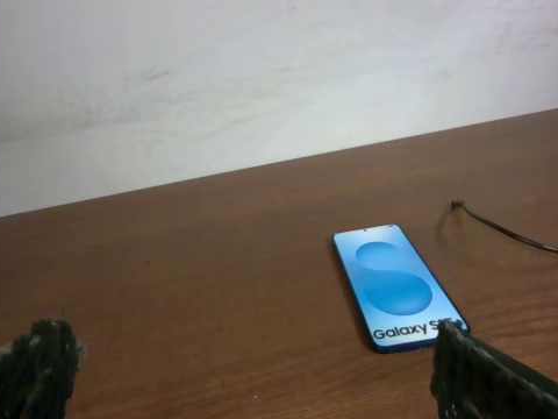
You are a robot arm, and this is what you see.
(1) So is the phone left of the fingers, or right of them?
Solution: right
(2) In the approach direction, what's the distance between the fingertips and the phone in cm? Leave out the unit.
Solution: 18.2
